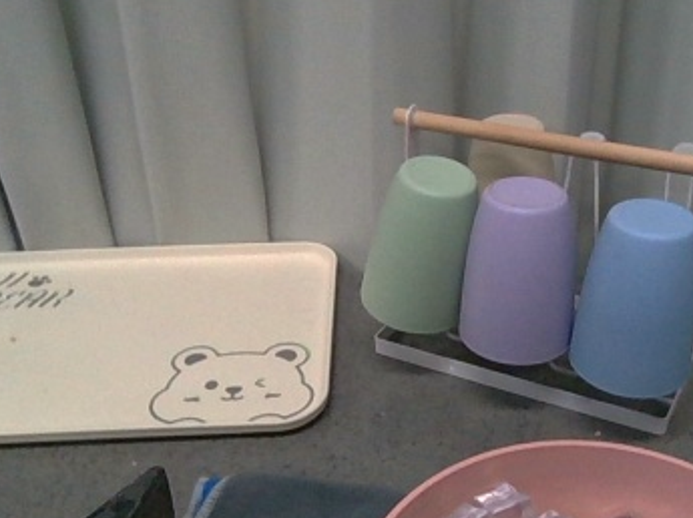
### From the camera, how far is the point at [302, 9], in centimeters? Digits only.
65.8

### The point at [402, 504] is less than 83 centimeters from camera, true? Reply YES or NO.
YES

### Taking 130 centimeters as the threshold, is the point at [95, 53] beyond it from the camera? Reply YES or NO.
NO

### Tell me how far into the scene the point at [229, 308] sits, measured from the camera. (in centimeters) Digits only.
69.6

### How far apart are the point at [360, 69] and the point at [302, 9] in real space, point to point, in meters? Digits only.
0.065

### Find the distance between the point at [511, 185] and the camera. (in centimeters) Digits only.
50.8

